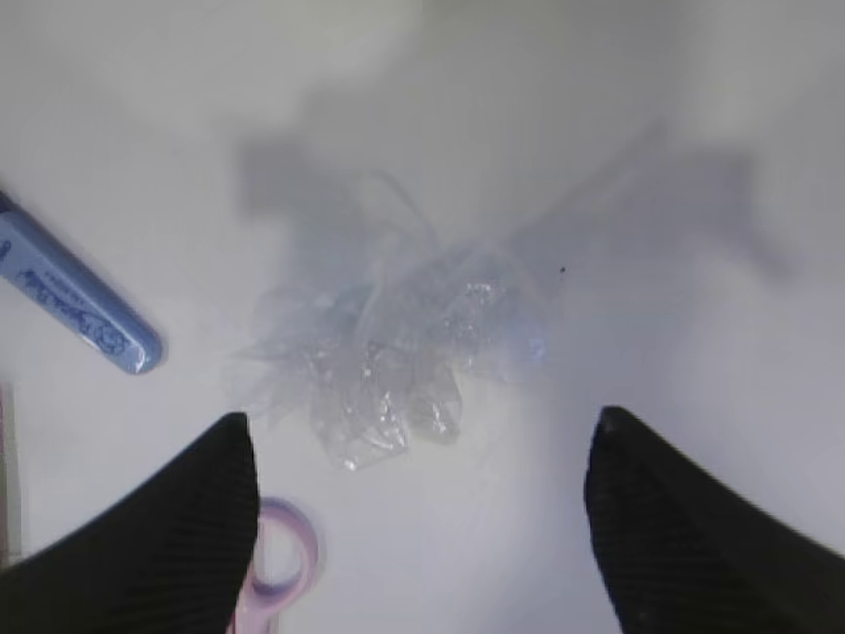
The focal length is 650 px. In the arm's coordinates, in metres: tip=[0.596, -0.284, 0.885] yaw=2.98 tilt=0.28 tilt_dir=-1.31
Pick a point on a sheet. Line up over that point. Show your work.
Sheet: pixel (398, 349)
Where the gripper would land: (446, 324)
Error right in the picture: about -0.016 m
Error up in the picture: about -0.009 m
Picture right, in the arm's axes = (cos(yaw), sin(yaw)) = (cos(2.98), sin(2.98)) = (-0.987, 0.161)
Picture up, in the arm's axes = (-sin(yaw), cos(yaw)) = (-0.161, -0.987)
Move = error right * picture right + error up * picture up = -0.016 * (-0.987, 0.161) + (-0.009) * (-0.161, -0.987) = (0.017, 0.006) m
New position = tip + move = (0.596, -0.284) + (0.017, 0.006) = (0.613, -0.278) m
Length of the move = sqrt(0.017^2 + 0.006^2) = 0.018 m
Already lined up (within 0.02 m)? 0.018 < 0.02, so yes
